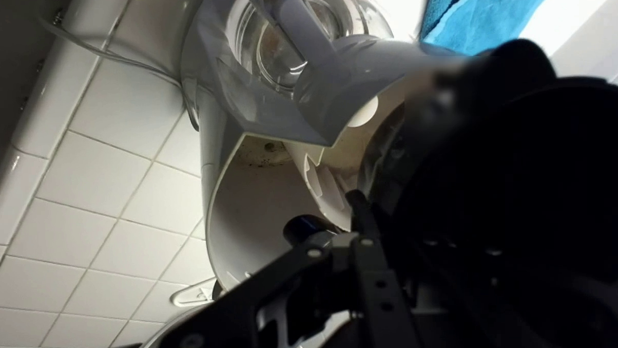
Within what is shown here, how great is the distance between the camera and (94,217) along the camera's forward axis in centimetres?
53.4

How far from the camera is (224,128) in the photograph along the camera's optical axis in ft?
0.704

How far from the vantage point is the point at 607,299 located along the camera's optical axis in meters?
0.096

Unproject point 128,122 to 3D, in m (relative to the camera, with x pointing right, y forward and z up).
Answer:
(-0.224, 0.469, 0.064)

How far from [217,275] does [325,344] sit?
160 millimetres

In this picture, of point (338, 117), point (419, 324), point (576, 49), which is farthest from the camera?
point (576, 49)

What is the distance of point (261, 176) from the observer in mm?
428

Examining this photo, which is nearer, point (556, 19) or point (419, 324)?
point (419, 324)

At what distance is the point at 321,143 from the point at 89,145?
397 millimetres

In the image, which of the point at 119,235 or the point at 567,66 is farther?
the point at 567,66

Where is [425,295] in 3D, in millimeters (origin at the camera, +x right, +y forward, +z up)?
(36, 117, -38)

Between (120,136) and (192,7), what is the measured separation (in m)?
0.184

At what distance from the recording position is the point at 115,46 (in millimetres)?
413

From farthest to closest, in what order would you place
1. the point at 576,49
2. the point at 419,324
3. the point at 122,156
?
the point at 576,49, the point at 122,156, the point at 419,324

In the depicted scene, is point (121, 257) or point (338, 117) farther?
point (121, 257)

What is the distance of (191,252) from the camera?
2.084 feet

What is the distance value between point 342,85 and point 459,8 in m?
0.388

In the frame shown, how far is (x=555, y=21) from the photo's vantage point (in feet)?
1.975

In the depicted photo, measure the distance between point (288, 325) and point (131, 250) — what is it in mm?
555

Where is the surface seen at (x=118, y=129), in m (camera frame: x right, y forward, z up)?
(-0.237, 0.470, 0.055)

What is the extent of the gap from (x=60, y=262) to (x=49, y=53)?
1.022 ft

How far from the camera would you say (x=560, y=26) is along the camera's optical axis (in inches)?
24.05

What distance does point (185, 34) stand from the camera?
1.414 ft
